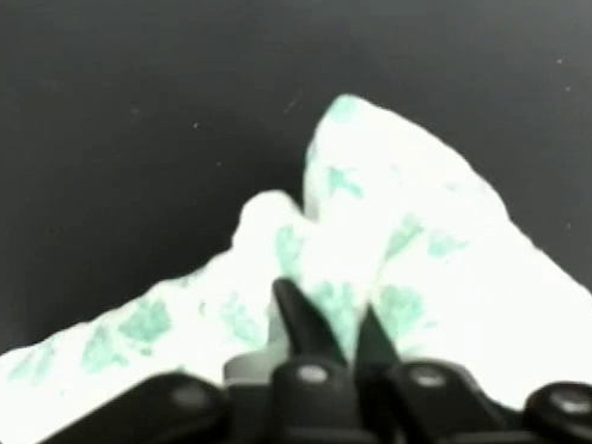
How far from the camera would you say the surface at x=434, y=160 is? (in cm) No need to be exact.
I'd say 18 centimeters.
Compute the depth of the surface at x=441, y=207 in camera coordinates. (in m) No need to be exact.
The surface at x=441, y=207 sits about 0.18 meters away.
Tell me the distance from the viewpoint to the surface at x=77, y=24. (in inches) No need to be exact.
Around 10 inches.
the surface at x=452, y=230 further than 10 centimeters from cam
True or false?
True.
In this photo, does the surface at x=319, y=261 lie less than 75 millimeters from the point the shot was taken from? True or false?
False.
